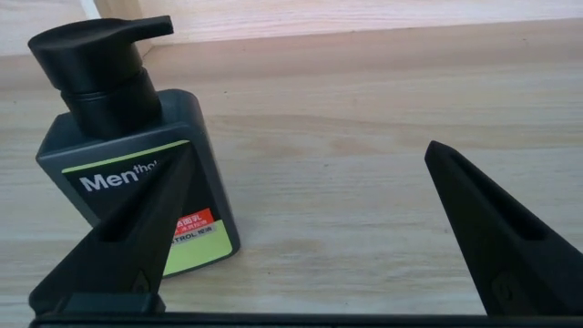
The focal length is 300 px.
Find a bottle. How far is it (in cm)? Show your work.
Location: (124, 128)
Opposite edges: (46, 172), (204, 124)
Apparent size = sqrt((204 - 46)^2 + (172 - 124)^2) = 165 px
True size: about 6.4 cm
Depth = focal length * true size / apparent size = 300 * 6.4 / 165 = 11.6 cm
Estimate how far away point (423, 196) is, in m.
0.215
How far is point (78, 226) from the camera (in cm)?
22.3
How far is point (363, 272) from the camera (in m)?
0.177
